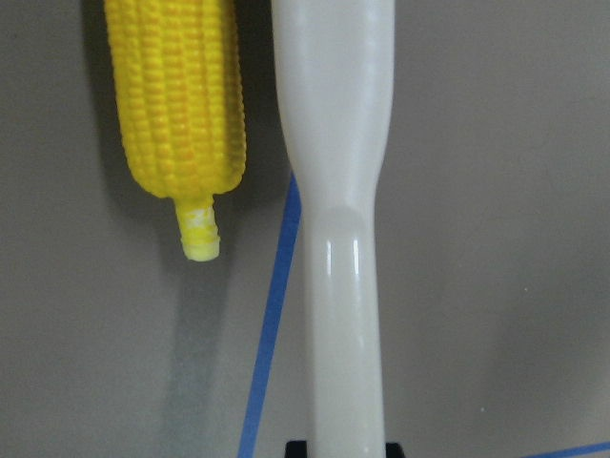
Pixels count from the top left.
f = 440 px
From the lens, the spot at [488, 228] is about 295 millimetres away.
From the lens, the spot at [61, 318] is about 210 millimetres away.
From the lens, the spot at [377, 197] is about 256 millimetres away.
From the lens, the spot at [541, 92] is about 281 millimetres away.
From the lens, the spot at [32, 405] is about 215 millimetres away.
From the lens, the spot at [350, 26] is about 126 millimetres away.
